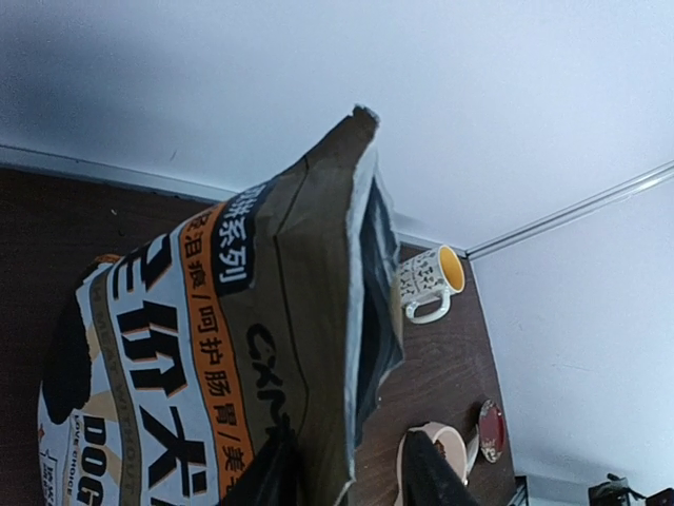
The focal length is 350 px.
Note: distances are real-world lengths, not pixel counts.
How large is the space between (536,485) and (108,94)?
1.271m

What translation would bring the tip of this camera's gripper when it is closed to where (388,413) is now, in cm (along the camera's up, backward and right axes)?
(-18.9, -44.6, 6.6)

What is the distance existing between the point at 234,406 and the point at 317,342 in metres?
0.048

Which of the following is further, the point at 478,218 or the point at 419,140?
the point at 478,218

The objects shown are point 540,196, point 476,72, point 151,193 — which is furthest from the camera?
point 540,196

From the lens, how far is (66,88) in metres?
0.228

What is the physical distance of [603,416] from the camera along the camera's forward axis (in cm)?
72.3

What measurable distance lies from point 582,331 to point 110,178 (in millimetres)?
1057

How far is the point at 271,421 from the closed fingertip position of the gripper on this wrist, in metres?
0.030

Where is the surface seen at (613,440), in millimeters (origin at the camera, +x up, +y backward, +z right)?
(-475, -691, 724)

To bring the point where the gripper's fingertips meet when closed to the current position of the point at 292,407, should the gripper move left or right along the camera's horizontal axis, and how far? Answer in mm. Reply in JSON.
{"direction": "left", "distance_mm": 18}

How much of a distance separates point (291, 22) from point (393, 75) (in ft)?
0.413

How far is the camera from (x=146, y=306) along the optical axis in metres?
0.138

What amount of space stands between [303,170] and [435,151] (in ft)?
1.306

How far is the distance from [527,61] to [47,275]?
561mm

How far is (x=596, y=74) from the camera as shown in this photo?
347mm

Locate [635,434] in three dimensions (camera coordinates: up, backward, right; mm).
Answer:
(-453, -651, 770)

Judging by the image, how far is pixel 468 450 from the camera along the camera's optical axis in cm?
60.4

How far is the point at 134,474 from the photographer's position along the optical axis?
13.2 cm

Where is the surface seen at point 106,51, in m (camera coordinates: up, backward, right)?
(0.179, -0.214, -0.202)

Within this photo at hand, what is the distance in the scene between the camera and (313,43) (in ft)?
0.901

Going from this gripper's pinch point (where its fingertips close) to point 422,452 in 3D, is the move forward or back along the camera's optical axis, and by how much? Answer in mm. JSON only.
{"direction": "back", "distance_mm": 19}

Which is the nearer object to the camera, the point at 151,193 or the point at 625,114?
the point at 151,193

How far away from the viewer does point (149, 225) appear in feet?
1.198

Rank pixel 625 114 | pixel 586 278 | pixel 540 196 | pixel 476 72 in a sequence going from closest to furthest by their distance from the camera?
pixel 476 72, pixel 625 114, pixel 540 196, pixel 586 278

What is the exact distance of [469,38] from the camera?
0.953ft
